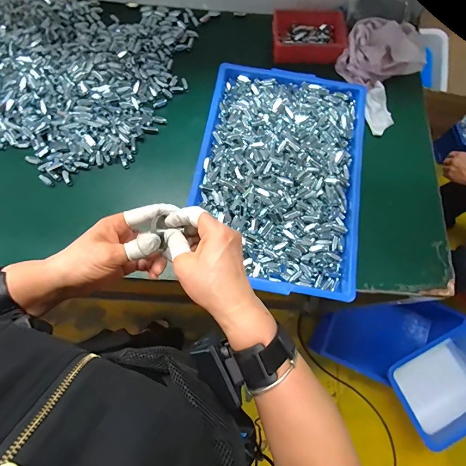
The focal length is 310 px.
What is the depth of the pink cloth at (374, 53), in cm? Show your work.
Edges: (335, 62), (425, 62)
Actual size ≈ 18.2 cm
Size in pixels = 425 - 335 = 90 px
Depth = focal length * actual size / size in pixels = 310 * 18.2 / 90 = 62.7 cm
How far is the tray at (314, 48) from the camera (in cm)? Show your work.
Edges: (272, 37), (346, 37)
Actual size ≈ 16.0 cm
Size in pixels = 346 - 272 = 74 px
Depth = focal length * actual size / size in pixels = 310 * 16.0 / 74 = 67.0 cm
